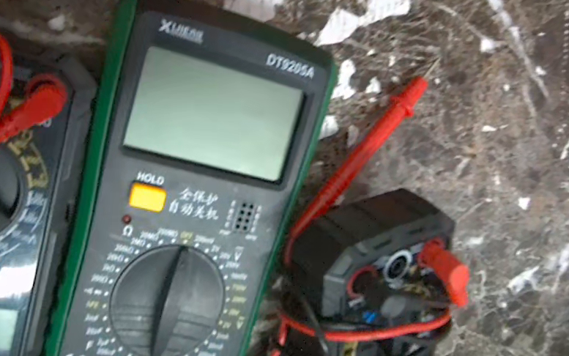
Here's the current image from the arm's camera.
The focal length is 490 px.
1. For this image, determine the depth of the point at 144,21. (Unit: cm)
~15.3cm
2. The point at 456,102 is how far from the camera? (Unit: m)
~0.249m
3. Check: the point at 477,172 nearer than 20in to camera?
yep
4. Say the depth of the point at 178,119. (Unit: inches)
~6.7in
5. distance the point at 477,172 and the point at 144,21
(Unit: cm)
~18.4cm
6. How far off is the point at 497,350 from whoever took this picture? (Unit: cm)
~30.6cm
